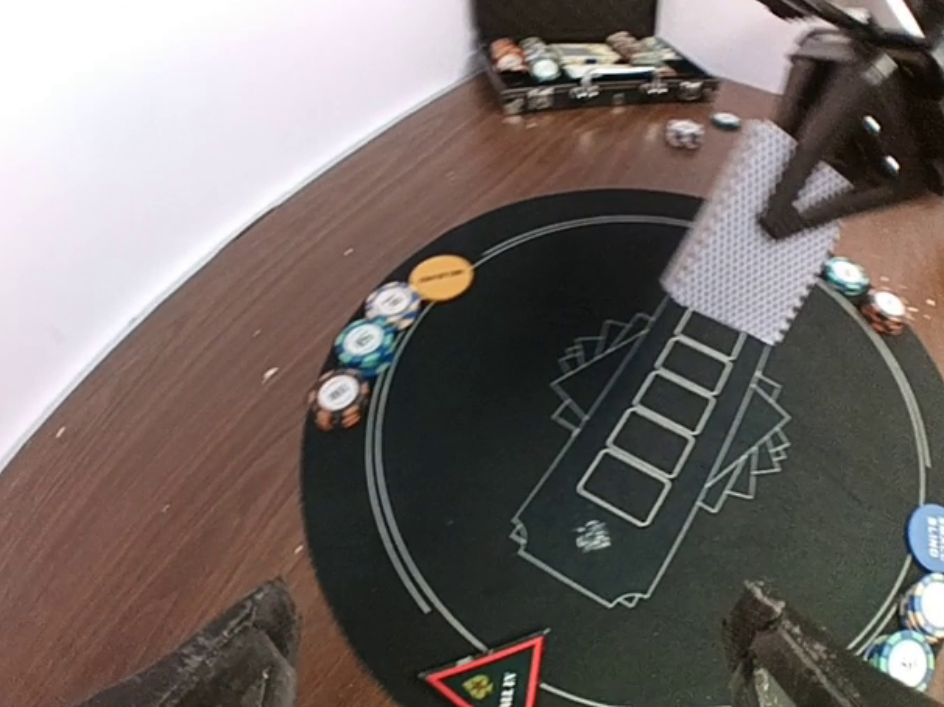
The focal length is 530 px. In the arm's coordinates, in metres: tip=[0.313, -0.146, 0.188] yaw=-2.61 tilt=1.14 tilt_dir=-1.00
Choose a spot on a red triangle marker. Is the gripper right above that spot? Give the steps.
Red triangle marker: at (500, 676)
Where the gripper would land: (538, 684)
Gap right in the image ≈ -0.018 m
Gap up in the image ≈ 0.003 m
Image right, in the arm's axes = (cos(yaw), sin(yaw)) = (cos(-2.61), sin(-2.61)) = (-0.862, -0.507)
Image up, in the arm's axes = (-sin(yaw), cos(yaw)) = (0.507, -0.862)
Move = gap right × image right + gap up × image up = -0.018 × (-0.862, -0.507) + 0.003 × (0.507, -0.862) = (0.017, 0.007) m
Target = tip + move = (0.313, -0.146) + (0.017, 0.007) = (0.330, -0.139) m
Distance to move = √(0.017² + 0.007²) = 0.018 m
Lined up (within 0.02 m)? 0.018 < 0.02, so yes
